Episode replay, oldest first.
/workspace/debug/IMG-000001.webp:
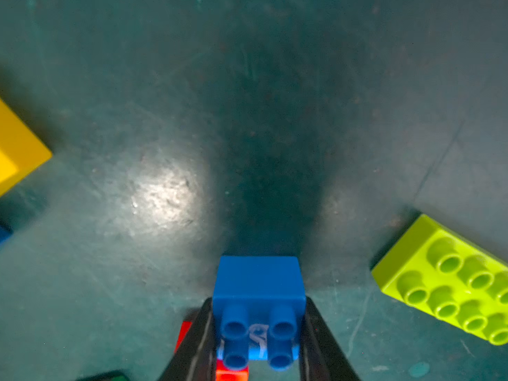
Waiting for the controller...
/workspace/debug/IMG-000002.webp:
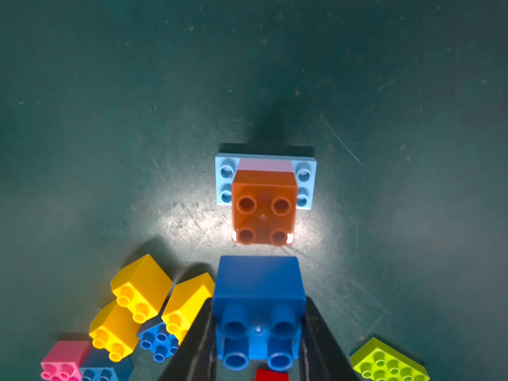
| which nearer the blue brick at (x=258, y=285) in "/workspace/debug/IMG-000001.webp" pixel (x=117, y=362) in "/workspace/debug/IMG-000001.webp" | the blue brick at (x=258, y=285) in "/workspace/debug/IMG-000001.webp" |
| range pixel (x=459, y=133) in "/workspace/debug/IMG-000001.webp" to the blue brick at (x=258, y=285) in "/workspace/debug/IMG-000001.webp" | 3.2 inches |
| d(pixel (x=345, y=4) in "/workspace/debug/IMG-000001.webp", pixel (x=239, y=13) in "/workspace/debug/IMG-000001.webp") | 1.1 inches |
